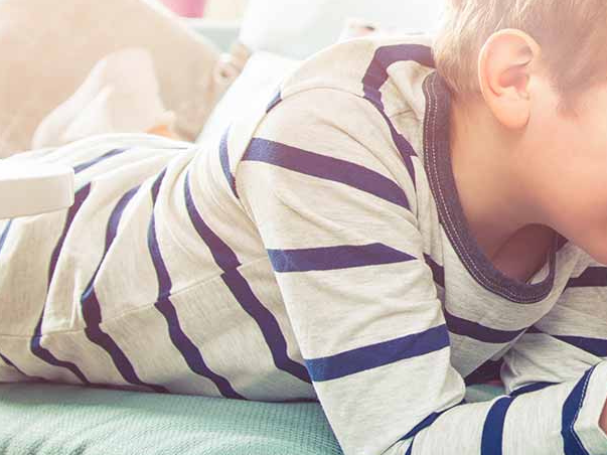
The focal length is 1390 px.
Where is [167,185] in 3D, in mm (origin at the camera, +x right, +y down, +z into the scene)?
(-100, -32, 1087)

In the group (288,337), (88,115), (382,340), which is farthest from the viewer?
(88,115)

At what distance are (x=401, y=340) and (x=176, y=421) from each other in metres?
0.19

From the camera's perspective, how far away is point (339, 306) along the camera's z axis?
857 millimetres

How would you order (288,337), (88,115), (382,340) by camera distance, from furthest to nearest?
(88,115) → (288,337) → (382,340)

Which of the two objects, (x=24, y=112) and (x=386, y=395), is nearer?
(x=386, y=395)

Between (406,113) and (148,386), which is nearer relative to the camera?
(406,113)

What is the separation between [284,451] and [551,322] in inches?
10.4

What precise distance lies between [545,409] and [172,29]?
1407 mm

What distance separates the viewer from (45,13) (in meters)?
2.12

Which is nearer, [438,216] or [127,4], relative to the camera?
[438,216]

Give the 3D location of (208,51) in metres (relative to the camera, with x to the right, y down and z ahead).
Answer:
(-0.14, -0.27, 2.16)

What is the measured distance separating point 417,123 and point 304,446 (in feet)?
0.75

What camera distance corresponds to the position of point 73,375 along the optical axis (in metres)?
1.16

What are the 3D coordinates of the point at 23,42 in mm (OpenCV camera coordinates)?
(-395, -266, 2101)

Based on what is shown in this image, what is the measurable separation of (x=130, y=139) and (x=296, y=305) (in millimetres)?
599

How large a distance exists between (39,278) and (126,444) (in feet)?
0.92

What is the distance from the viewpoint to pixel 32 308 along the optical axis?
115cm

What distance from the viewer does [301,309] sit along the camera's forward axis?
2.85ft

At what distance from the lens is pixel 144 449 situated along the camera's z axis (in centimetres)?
91

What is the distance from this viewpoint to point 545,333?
106 cm

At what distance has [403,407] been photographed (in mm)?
848

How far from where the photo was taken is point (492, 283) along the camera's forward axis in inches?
37.3
